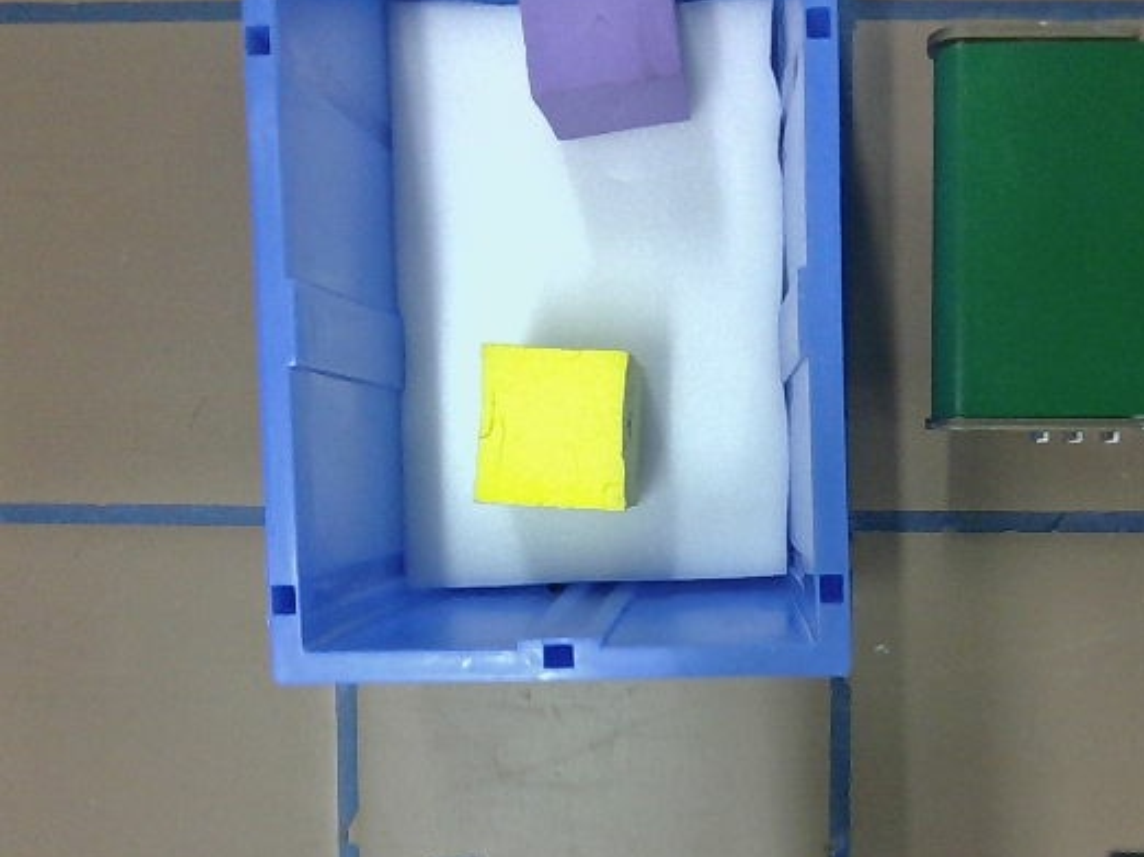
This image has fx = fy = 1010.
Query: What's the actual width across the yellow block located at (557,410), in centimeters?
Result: Side to side, the width of the yellow block located at (557,410) is about 5.9 centimeters.
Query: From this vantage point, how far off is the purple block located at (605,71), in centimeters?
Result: Seen from the camera, the purple block located at (605,71) lies at a depth of 39.2 centimeters.
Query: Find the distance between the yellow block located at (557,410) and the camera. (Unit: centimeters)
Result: Relative to the camera, the yellow block located at (557,410) sits at a depth of 39.5 centimeters.
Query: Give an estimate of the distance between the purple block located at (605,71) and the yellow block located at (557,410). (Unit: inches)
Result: From the purple block located at (605,71) to the yellow block located at (557,410) it is 5.2 inches.
